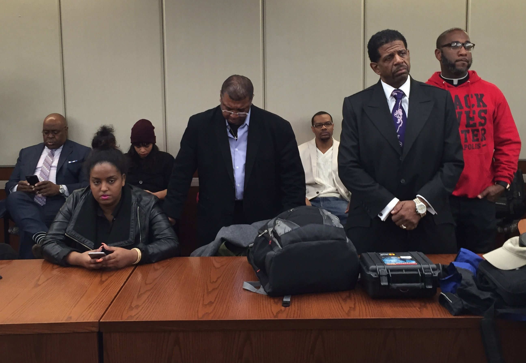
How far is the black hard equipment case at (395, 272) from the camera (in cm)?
144.3
